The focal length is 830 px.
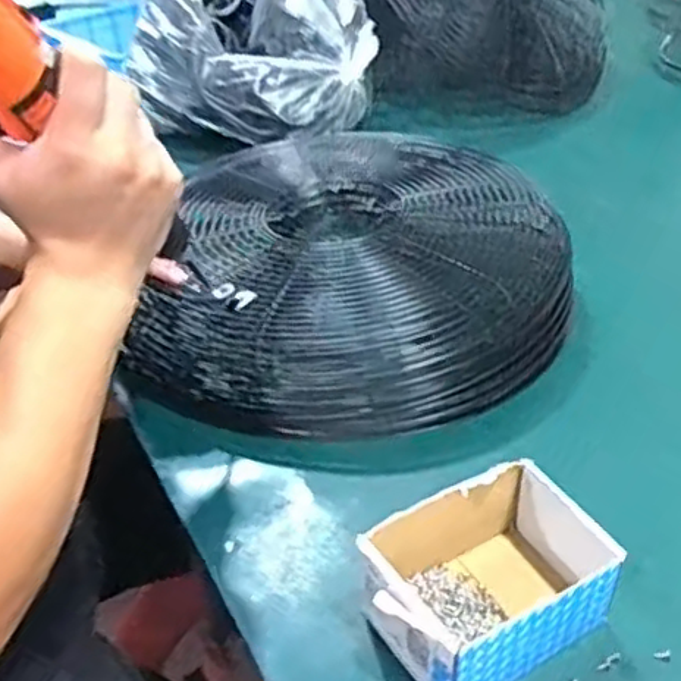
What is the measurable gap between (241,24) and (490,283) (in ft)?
1.768

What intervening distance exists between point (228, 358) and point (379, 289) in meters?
0.138

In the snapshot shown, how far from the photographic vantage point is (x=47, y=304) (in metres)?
0.532

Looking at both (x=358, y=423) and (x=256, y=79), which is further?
(x=256, y=79)

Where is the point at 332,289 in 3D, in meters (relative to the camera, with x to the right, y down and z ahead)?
(-0.003, -0.040, 0.704)

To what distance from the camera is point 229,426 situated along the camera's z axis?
67.2 cm

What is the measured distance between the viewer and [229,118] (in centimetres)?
104.7

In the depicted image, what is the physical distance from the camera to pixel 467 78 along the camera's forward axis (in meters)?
1.162

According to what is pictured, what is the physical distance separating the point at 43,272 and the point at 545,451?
37.1 centimetres

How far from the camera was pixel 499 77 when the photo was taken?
1165 millimetres

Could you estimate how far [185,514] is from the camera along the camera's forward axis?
60.8 cm

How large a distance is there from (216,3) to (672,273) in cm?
63.3

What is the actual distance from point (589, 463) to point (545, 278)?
0.189 meters

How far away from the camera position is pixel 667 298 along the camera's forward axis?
77.8cm

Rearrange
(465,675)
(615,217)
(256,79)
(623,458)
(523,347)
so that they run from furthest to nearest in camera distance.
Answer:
1. (256,79)
2. (615,217)
3. (523,347)
4. (623,458)
5. (465,675)

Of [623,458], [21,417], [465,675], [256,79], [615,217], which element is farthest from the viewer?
[256,79]

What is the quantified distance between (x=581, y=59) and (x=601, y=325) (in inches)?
24.04

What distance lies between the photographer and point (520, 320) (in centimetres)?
71.2

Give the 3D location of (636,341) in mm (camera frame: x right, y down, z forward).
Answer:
(272, 0, 733)

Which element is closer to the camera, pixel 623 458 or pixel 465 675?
pixel 465 675

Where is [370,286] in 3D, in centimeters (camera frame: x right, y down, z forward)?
(2.8, -4.3, 71.3)

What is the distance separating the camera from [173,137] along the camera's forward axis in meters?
1.062

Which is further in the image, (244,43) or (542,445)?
(244,43)
